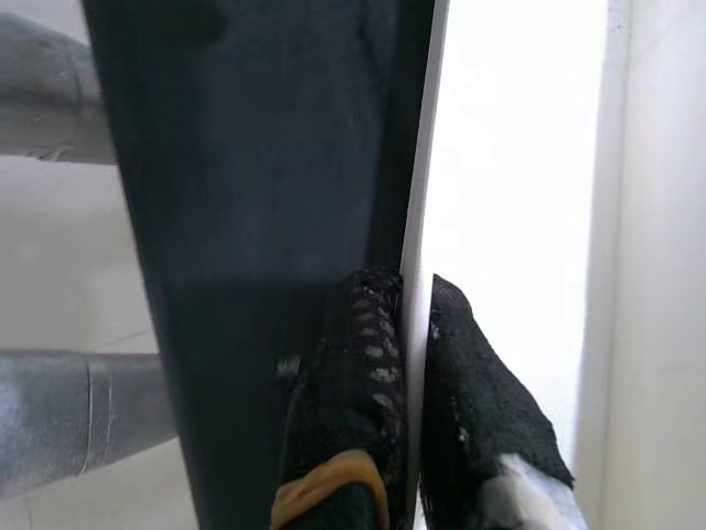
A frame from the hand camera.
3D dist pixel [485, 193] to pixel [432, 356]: 8.1 cm
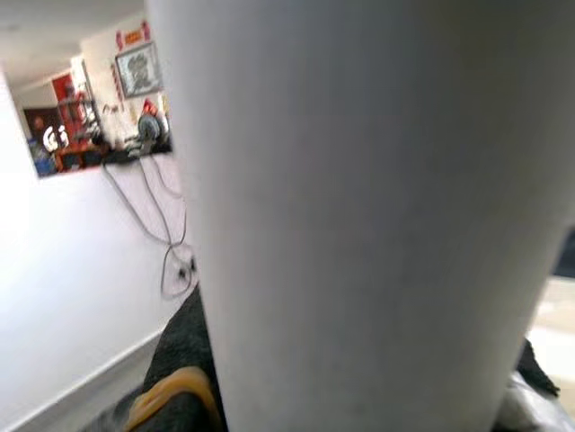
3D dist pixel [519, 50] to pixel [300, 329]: 4.8 cm
